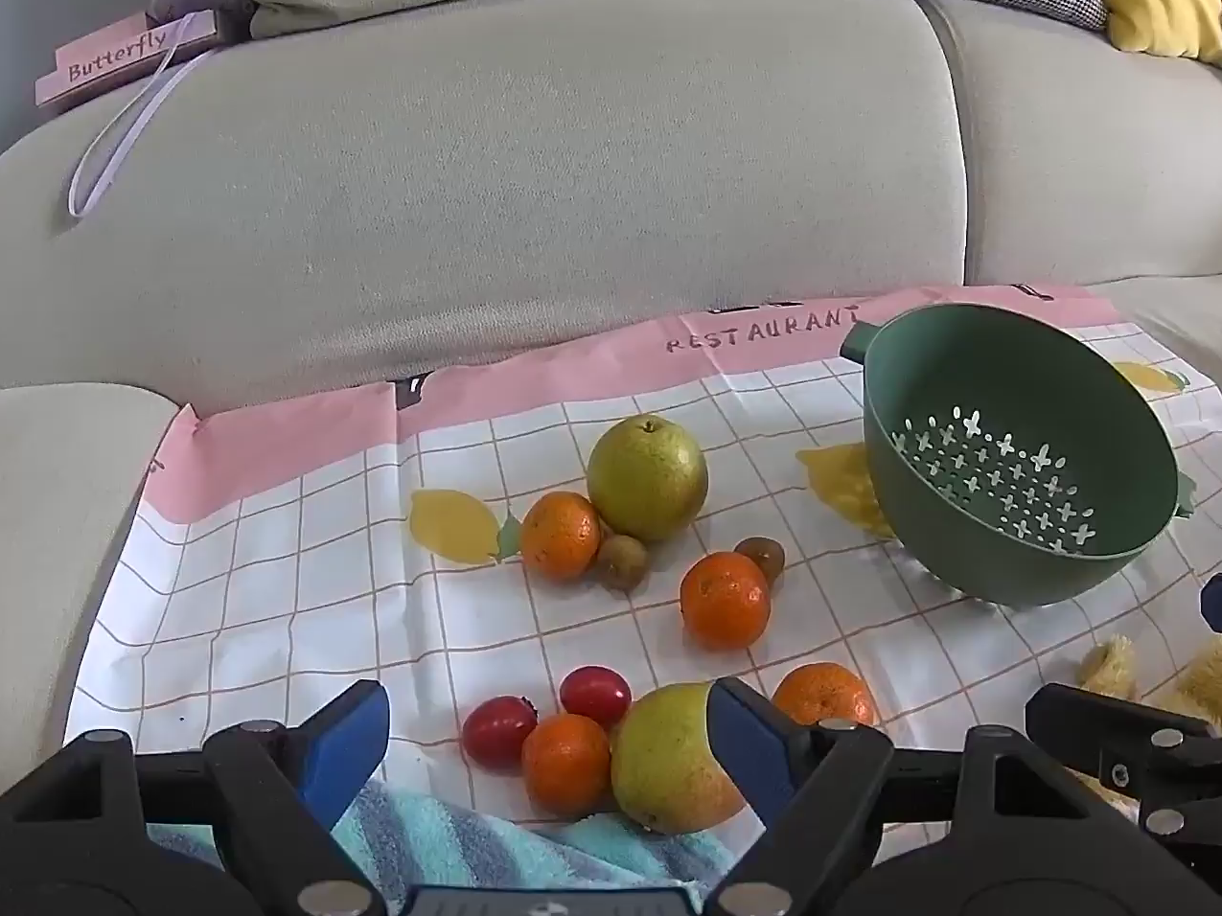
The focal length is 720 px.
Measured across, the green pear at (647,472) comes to 0.060m.
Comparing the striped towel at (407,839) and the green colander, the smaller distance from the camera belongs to the striped towel.
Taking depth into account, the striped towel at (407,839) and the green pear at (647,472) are 0.206m apart.
